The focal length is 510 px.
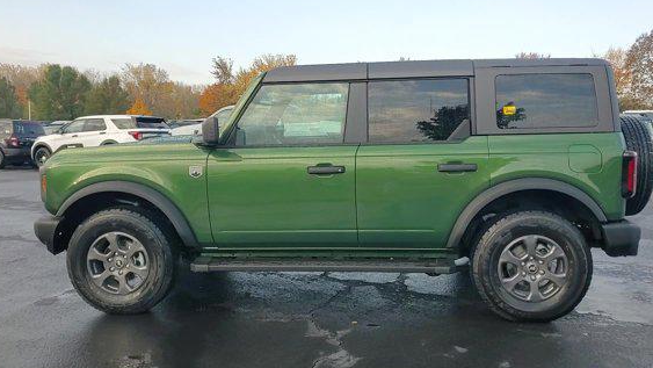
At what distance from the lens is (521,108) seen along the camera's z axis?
388 cm

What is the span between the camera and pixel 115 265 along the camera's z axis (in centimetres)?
421

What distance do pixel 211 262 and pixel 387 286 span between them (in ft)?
5.48

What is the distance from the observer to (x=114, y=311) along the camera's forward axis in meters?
4.16

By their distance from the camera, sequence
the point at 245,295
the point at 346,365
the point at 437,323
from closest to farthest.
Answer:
the point at 346,365
the point at 437,323
the point at 245,295

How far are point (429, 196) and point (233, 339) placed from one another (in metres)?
1.77

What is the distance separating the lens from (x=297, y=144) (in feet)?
13.3

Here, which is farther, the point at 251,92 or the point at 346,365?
the point at 251,92

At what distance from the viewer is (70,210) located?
437 centimetres

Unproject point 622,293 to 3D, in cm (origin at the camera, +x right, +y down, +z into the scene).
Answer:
(264, 97, 452)

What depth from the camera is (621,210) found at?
3.77 meters

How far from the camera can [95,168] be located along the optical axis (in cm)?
419

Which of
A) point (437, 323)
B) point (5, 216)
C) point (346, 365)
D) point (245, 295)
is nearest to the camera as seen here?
point (346, 365)

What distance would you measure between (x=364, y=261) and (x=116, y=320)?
79.1 inches

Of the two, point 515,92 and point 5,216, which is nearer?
point 515,92

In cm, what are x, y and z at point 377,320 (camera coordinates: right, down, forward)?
(39, 106, 396)

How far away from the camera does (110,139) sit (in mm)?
17002

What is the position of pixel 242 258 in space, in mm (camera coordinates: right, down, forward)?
(-670, 596, 4146)

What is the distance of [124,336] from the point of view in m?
3.80

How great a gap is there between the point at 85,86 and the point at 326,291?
2314 inches

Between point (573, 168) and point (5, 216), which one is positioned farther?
point (5, 216)

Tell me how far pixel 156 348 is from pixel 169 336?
21cm

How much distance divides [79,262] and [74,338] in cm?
65
